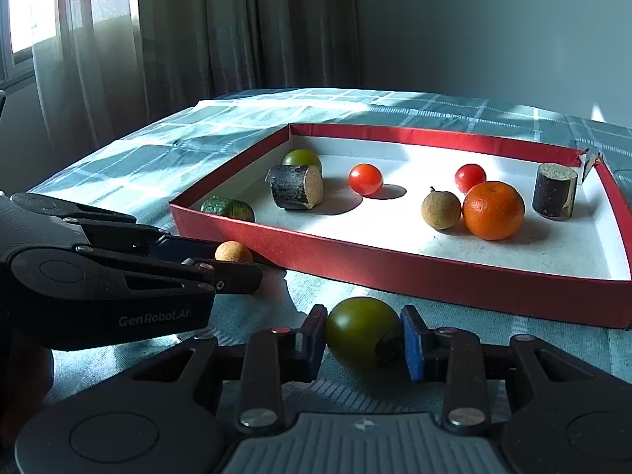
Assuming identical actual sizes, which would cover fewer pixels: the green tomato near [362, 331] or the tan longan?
the tan longan
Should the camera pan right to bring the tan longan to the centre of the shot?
yes
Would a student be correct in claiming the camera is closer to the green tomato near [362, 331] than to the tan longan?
yes
